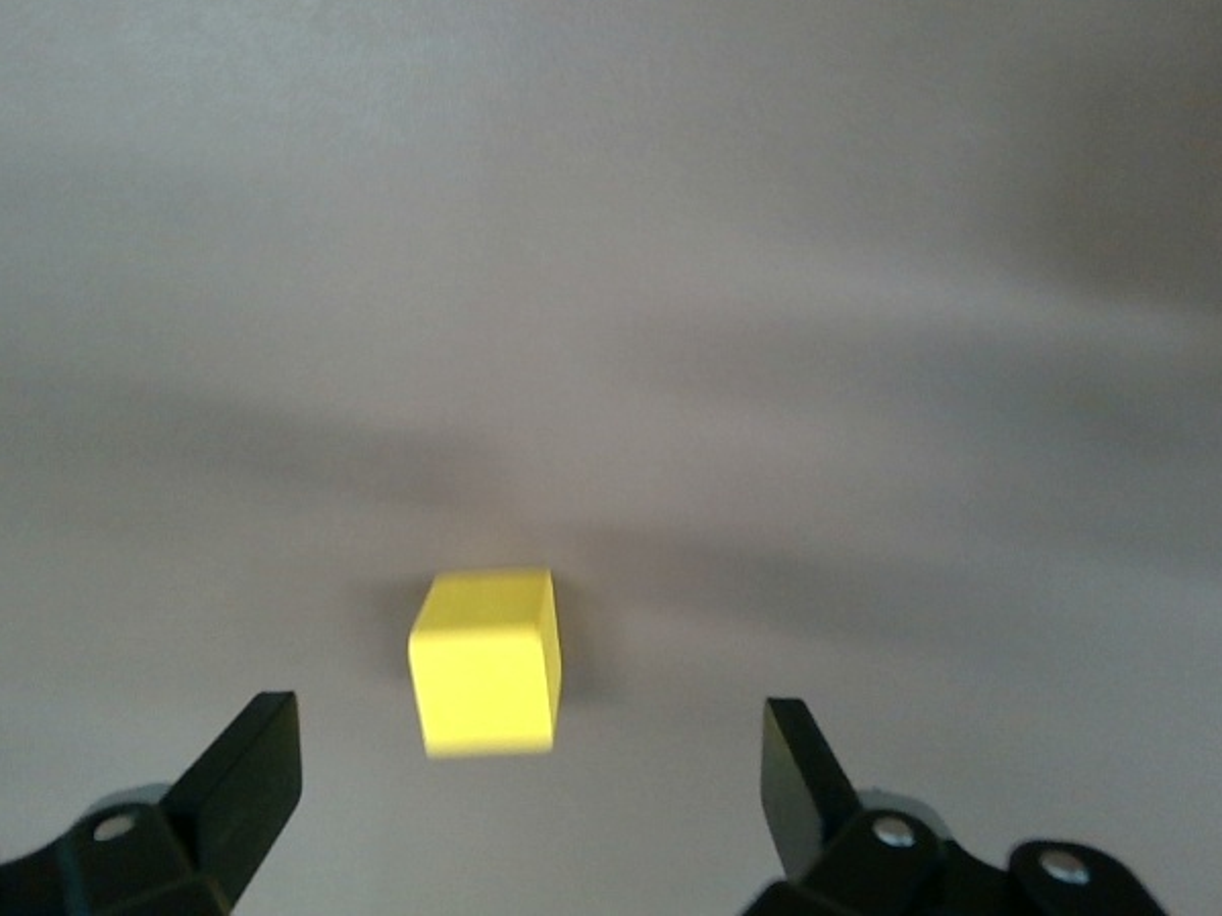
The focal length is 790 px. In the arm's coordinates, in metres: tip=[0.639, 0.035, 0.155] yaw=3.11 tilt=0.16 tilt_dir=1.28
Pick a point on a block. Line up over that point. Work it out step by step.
Block: pixel (484, 639)
Spot straight below the gripper: (575, 473)
Offset right in the image ≈ -0.032 m
Offset up in the image ≈ -0.047 m
Image right, in the arm's axes = (cos(yaw), sin(yaw)) = (cos(3.11), sin(3.11)) = (-1.000, 0.032)
Image up, in the arm's axes = (-sin(yaw), cos(yaw)) = (-0.032, -1.000)
Move = offset right × image right + offset up × image up = -0.032 × (-1.000, 0.032) + (-0.047) × (-0.032, -1.000) = (0.034, 0.046) m
Goal = tip + move = (0.639, 0.035) + (0.034, 0.046) = (0.673, 0.081) m
Length of the move = √(0.034² + 0.046²) = 0.057 m
Lined up before the move (within 0.02 m)? 0.057 ≥ 0.02, so no
